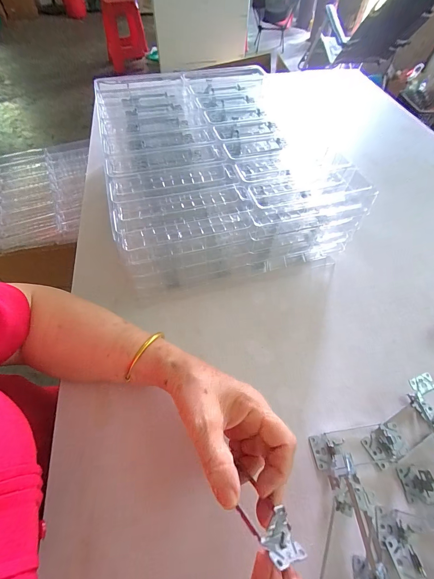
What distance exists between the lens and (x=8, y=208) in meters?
0.78

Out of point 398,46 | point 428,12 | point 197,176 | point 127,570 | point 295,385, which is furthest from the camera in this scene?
point 398,46

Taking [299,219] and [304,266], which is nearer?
[299,219]

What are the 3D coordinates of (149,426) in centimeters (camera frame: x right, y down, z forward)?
(-8.0, 16.3, 30.8)

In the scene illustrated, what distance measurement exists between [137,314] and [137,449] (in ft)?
0.58

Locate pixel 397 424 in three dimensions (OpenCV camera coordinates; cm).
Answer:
(21.5, 16.1, 30.9)

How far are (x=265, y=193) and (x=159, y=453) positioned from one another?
1.188 feet

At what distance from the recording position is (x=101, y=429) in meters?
0.30

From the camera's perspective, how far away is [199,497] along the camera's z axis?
0.898 feet

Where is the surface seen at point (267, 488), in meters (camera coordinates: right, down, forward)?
(0.042, 0.165, 0.214)

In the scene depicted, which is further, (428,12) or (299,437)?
(428,12)

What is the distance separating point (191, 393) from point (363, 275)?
35.0cm

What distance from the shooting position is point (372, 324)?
0.39 meters

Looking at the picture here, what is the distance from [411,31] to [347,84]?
4.635ft

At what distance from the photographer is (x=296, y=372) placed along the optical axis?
347mm

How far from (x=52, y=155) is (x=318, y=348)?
1054 millimetres

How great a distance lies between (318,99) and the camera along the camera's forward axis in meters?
0.88

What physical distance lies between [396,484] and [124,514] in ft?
0.96

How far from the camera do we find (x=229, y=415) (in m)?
0.24

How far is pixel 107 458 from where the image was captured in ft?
0.95

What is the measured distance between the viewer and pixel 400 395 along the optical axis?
13.00 inches

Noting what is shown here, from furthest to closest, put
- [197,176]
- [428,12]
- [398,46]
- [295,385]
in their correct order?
[398,46]
[428,12]
[197,176]
[295,385]

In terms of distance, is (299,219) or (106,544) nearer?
(106,544)
